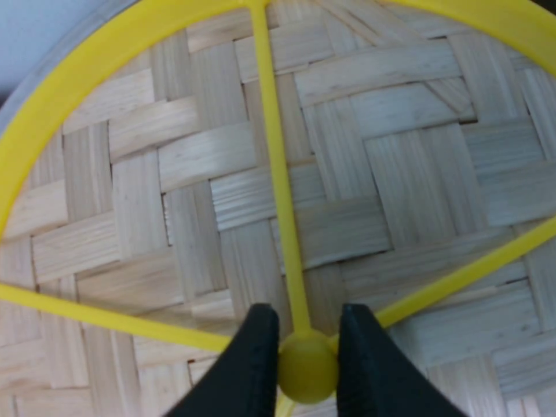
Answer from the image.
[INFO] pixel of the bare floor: not found
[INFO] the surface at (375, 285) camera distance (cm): 12.8
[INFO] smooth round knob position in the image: (307, 370)
